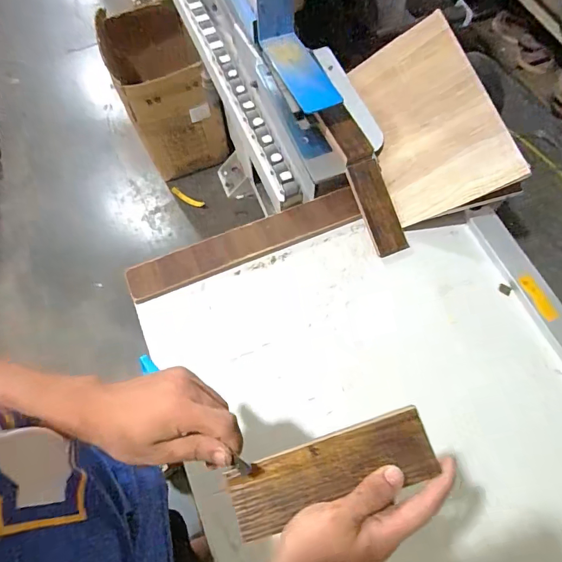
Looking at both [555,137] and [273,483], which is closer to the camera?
[273,483]

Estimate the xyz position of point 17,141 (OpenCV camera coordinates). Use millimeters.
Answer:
(-1343, -713, 2154)

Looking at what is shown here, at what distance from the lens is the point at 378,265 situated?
2.643 ft

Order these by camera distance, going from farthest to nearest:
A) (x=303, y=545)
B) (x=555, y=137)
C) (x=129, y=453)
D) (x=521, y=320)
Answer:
1. (x=555, y=137)
2. (x=521, y=320)
3. (x=129, y=453)
4. (x=303, y=545)

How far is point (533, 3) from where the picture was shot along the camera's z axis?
1.929 metres

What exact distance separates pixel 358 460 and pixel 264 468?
81mm

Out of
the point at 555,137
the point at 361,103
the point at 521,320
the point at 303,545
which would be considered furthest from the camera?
the point at 555,137

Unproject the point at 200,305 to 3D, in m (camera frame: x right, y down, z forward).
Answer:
(-0.151, 0.047, 0.787)

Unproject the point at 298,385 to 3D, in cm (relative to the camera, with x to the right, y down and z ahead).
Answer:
(3.1, 17.8, 71.9)

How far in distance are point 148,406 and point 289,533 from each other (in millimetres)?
153

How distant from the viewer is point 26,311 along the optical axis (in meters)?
1.690

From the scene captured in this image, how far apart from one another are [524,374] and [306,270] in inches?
16.54

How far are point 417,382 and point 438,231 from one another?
0.291m

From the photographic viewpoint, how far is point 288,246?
818 millimetres

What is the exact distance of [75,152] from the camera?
7.176ft

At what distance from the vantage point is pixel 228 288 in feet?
2.620

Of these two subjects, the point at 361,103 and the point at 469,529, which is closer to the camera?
the point at 469,529

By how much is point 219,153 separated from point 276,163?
1.131m

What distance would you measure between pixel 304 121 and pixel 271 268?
0.322 metres

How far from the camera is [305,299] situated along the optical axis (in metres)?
0.774

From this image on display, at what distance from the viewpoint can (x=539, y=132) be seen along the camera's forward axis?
2.042 meters

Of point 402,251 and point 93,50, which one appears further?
point 93,50

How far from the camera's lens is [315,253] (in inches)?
32.08
